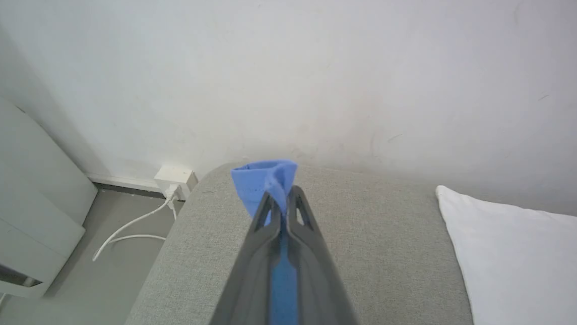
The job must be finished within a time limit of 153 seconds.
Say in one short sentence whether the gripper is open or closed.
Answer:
The gripper is closed, with its finger tips pinched together on a cloth.
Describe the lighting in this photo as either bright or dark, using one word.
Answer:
Bright
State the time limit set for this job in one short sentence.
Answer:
The time limit is 153 seconds.
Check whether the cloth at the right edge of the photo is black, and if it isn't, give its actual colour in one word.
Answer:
White
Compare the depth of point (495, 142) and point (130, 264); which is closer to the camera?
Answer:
point (495, 142)
